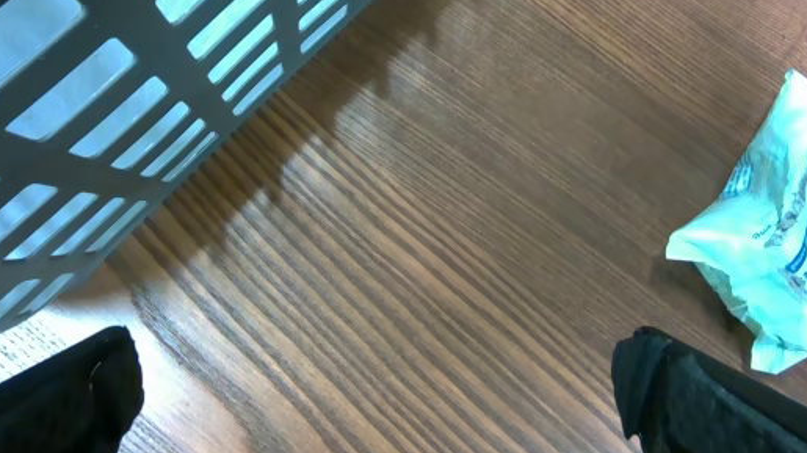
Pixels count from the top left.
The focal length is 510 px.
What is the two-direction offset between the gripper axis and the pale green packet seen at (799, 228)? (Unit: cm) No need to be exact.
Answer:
right 18 cm and down 4 cm
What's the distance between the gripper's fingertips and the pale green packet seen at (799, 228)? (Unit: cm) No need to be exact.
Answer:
22 cm
